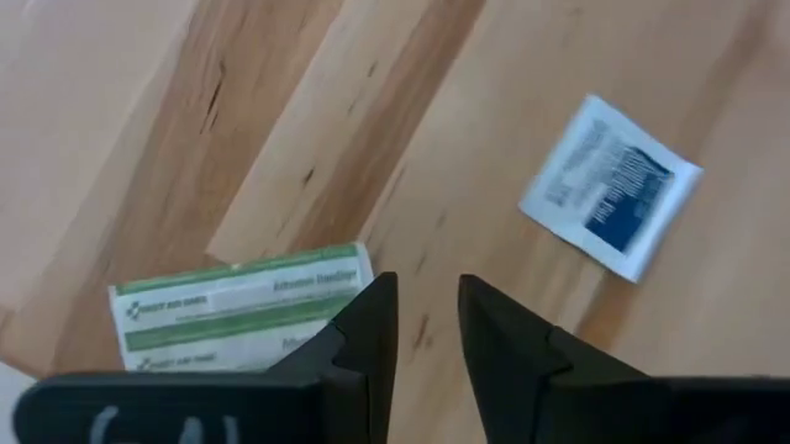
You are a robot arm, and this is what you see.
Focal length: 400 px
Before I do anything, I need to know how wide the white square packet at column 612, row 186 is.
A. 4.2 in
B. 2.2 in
B. 2.2 in
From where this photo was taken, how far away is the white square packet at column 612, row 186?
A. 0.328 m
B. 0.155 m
B. 0.155 m
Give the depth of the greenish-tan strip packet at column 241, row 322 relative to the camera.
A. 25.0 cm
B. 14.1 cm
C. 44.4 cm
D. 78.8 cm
B. 14.1 cm
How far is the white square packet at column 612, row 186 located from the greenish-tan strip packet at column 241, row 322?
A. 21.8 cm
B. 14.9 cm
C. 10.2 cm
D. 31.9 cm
B. 14.9 cm
